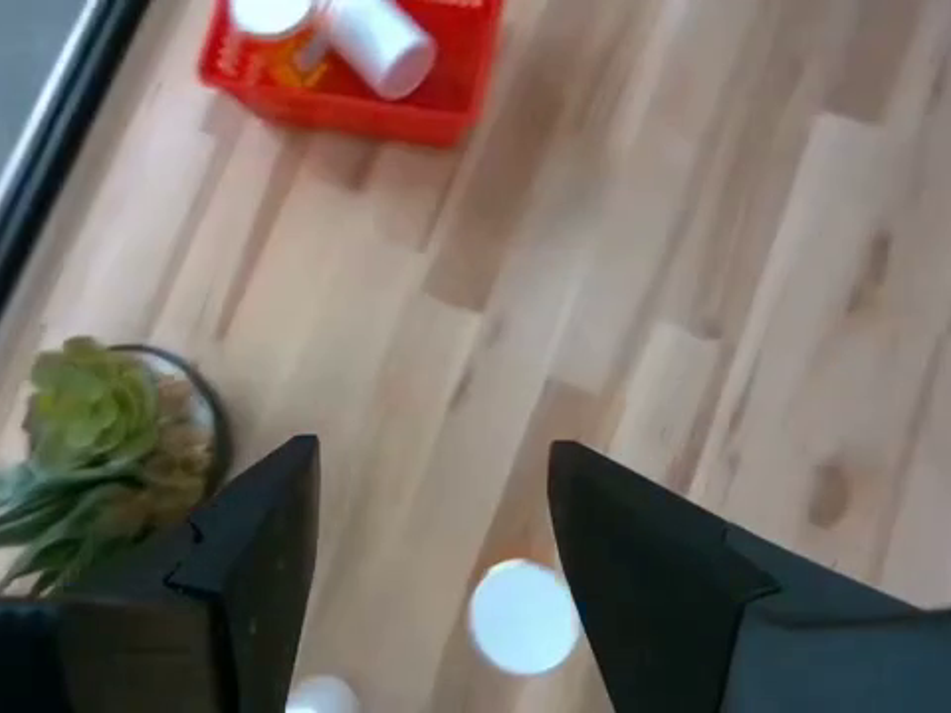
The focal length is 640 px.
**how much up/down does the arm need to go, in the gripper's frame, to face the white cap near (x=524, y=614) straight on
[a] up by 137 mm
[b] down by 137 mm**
[b] down by 137 mm

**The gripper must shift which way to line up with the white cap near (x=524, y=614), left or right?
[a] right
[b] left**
[a] right

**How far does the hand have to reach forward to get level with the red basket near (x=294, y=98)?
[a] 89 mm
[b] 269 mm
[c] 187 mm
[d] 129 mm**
[b] 269 mm

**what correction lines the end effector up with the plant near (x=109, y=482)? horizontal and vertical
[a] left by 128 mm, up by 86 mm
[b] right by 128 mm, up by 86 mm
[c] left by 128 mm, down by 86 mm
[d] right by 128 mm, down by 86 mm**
[c] left by 128 mm, down by 86 mm

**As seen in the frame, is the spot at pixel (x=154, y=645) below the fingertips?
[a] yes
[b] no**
[a] yes

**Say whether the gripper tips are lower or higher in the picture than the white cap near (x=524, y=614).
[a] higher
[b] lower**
[a] higher

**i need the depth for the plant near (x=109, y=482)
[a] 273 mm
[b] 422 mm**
[a] 273 mm

